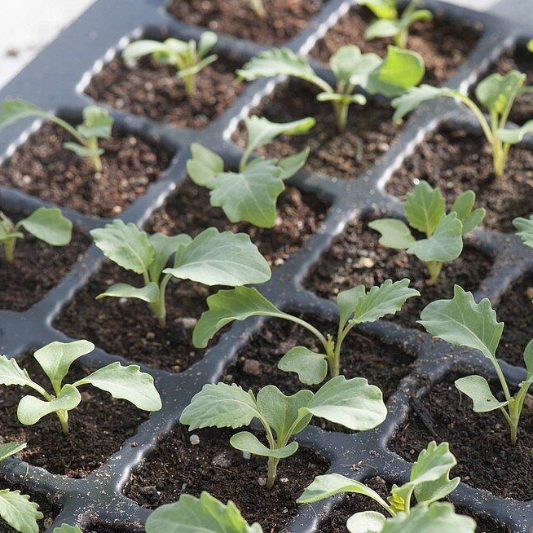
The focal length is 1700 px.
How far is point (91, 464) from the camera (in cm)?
44.0
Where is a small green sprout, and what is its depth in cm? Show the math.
Location: (305, 356)
Edge pixels: (193, 331), (419, 293)
Size in the image = √((419 − 193)² + (331 − 293)²) = 229 px
Real size ≈ 6.0 cm
Distance from the camera = focal length × real size / size in the image = 1700 × 6.0 / 229 = 44.5 cm
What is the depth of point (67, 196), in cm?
51.6
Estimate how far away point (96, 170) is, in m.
0.525
